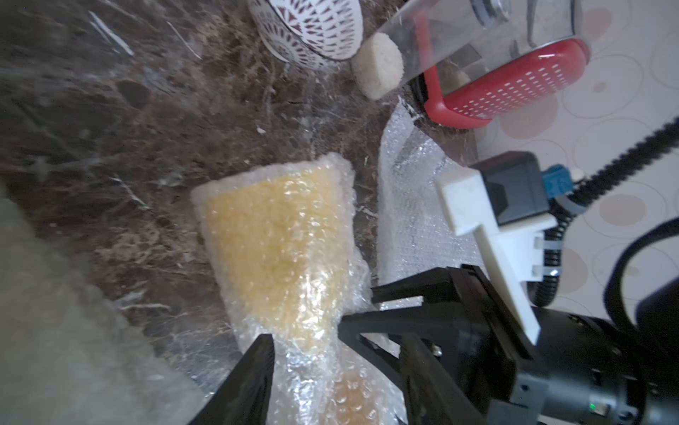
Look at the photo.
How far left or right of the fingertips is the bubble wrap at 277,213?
Left: 3.5 centimeters
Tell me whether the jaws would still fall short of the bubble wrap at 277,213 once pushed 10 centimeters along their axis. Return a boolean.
False
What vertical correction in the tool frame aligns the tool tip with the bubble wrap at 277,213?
Up: 2.3 centimeters
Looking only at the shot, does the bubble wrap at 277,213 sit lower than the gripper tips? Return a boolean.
False
